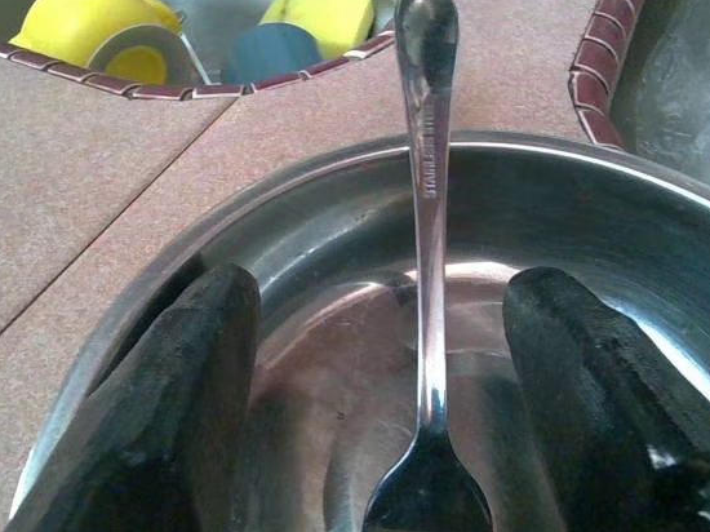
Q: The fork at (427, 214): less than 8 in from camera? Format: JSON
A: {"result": true}
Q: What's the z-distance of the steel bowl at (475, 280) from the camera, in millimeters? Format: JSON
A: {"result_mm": 134}
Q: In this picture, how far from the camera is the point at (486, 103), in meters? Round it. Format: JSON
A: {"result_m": 0.17}
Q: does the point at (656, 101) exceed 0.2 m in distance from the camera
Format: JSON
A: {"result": true}
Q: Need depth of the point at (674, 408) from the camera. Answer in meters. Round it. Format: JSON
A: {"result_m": 0.06}
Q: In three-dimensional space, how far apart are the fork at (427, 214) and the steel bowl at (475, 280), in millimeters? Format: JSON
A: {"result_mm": 31}
